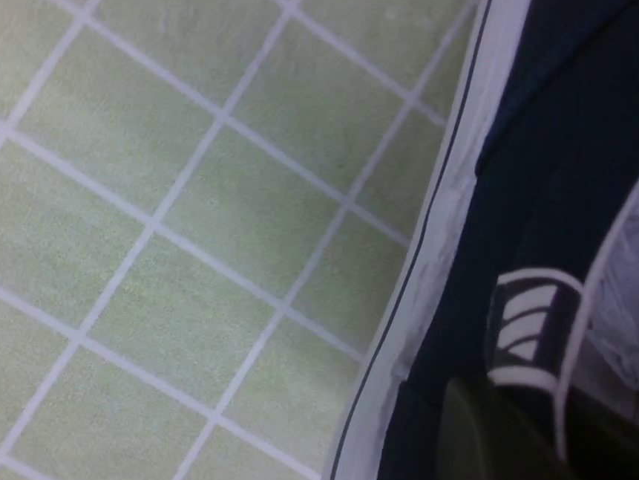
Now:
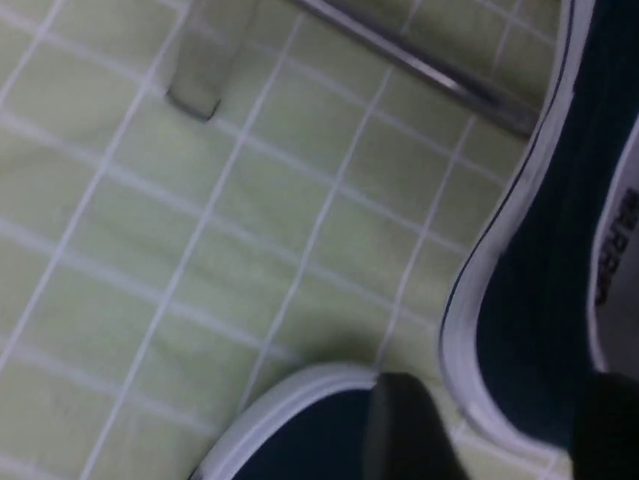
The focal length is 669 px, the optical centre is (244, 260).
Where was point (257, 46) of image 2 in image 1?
out of view
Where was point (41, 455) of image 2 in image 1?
out of view
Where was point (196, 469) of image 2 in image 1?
out of view
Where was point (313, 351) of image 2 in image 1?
out of view
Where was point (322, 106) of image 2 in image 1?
out of view
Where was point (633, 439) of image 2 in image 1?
on the gripper
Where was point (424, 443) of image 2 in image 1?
on the gripper
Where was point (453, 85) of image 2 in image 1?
out of view
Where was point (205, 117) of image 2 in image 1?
out of view
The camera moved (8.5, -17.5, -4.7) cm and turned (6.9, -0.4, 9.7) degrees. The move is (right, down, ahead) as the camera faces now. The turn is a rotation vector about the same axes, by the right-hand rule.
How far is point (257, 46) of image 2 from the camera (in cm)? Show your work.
Same point in image 1: out of view, so can't triangulate
Depth ≈ 30.4 cm
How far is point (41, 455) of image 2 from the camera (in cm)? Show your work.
Same point in image 1: out of view, so can't triangulate
Depth ≈ 26.5 cm
